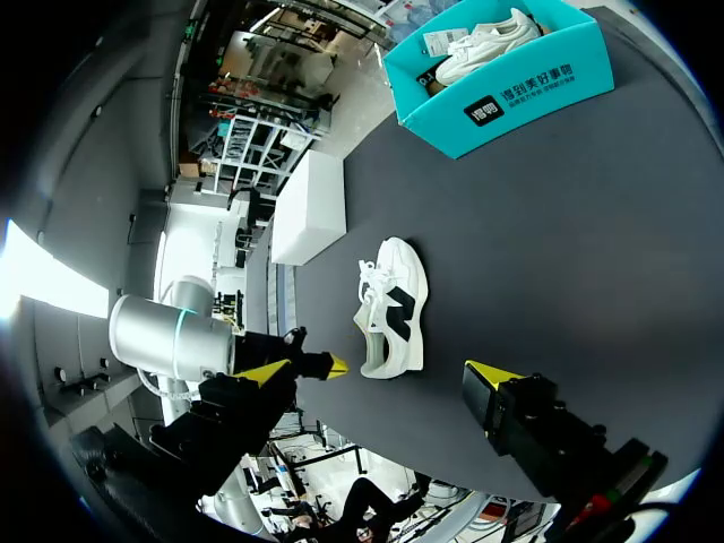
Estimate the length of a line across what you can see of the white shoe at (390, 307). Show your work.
Real size ≈ 28.1 cm
Opposite edges: (385, 378), (395, 238)
Size in the image = √((395 - 385)² + (378 - 238)²) = 140 px
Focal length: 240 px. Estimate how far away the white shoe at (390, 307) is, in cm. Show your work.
Distance from the camera = focal length × real size / size in the image = 240 × 28.1 / 140 = 48.2 cm
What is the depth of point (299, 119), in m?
2.719
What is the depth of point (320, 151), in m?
3.046
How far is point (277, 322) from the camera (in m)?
1.338
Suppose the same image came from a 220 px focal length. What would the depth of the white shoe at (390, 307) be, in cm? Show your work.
Distance from the camera = focal length × real size / size in the image = 220 × 28.1 / 140 = 44.2 cm
